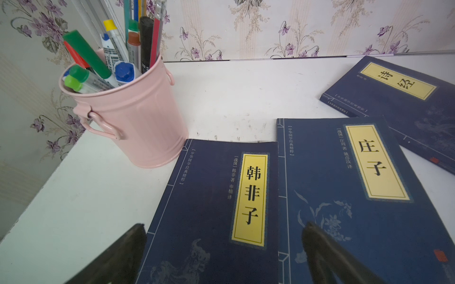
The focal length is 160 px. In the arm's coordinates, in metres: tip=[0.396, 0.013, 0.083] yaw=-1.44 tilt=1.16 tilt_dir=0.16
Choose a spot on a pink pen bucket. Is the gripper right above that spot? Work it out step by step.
Pink pen bucket: at (137, 117)
Where the gripper would land: (231, 249)
Error right in the image ≈ -0.090 m
Error up in the image ≈ 0.099 m
Image right, in the arm's axes = (cos(yaw), sin(yaw)) = (cos(-1.44), sin(-1.44)) = (0.130, -0.991)
Image up, in the arm's axes = (-sin(yaw), cos(yaw)) = (0.991, 0.130)
Move = error right × image right + error up × image up = -0.090 × (0.130, -0.991) + 0.099 × (0.991, 0.130) = (0.086, 0.102) m
Goal = tip + move = (0.396, 0.013) + (0.086, 0.102) = (0.482, 0.115) m
Length of the move = √(0.086² + 0.102²) = 0.133 m
Lined up (within 0.02 m)? 0.133 ≥ 0.02, so no
